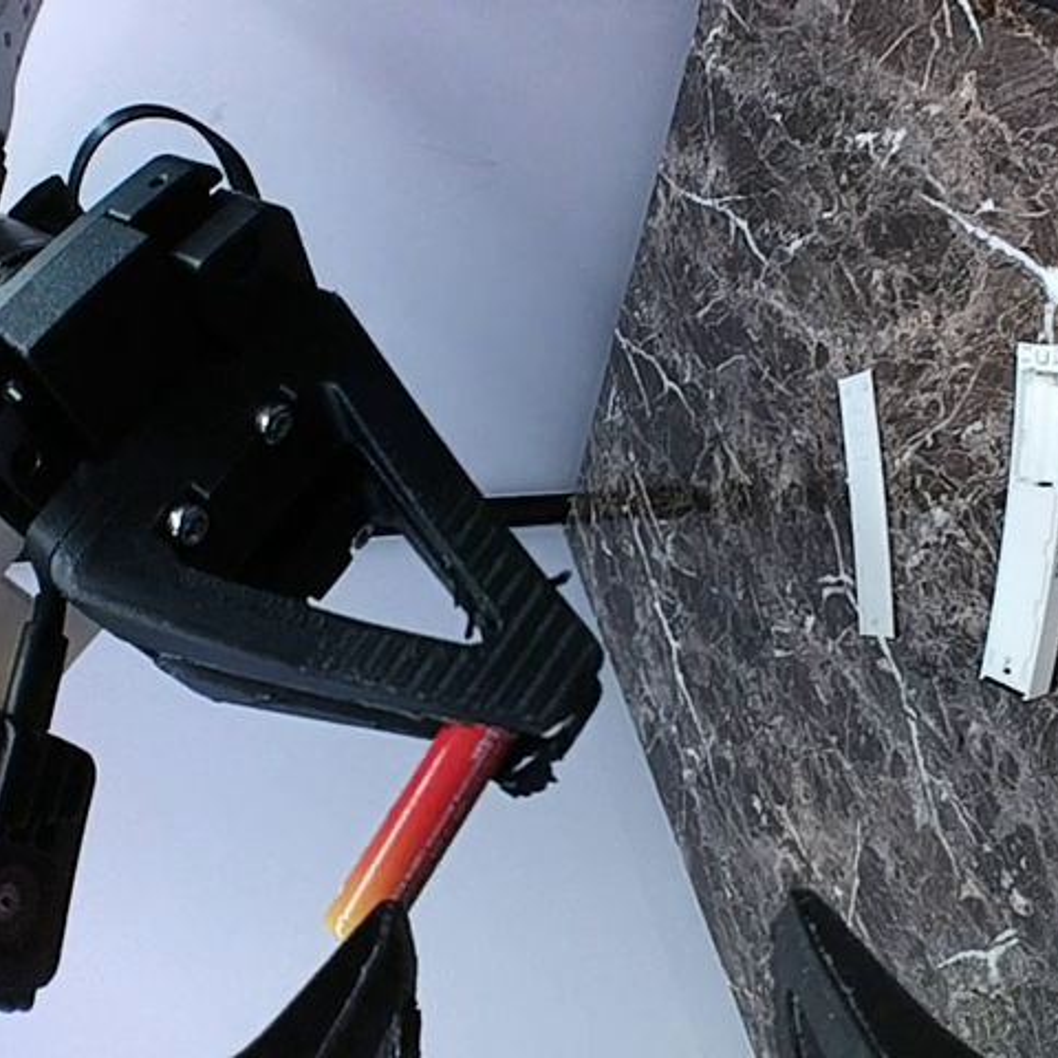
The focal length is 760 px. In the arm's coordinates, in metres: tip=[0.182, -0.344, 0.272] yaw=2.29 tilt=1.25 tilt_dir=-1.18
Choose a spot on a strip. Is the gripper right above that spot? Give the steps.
Strip: at (1054, 395)
Spot straight below the gripper: right of the image
Error right in the image ≈ -0.111 m
Error up in the image ≈ 0.087 m
Image right, in the arm's axes = (cos(yaw), sin(yaw)) = (cos(2.29), sin(2.29)) = (-0.659, 0.752)
Image up, in the arm's axes = (-sin(yaw), cos(yaw)) = (-0.752, -0.659)
Move = error right × image right + error up × image up = -0.111 × (-0.659, 0.752) + 0.087 × (-0.752, -0.659) = (0.008, -0.141) m
Target = tip + move = (0.182, -0.344) + (0.008, -0.141) = (0.190, -0.485) m
Distance to move = √(0.008² + (-0.141)²) = 0.141 m
Lined up (within 0.02 m)? 0.141 ≥ 0.02, so no
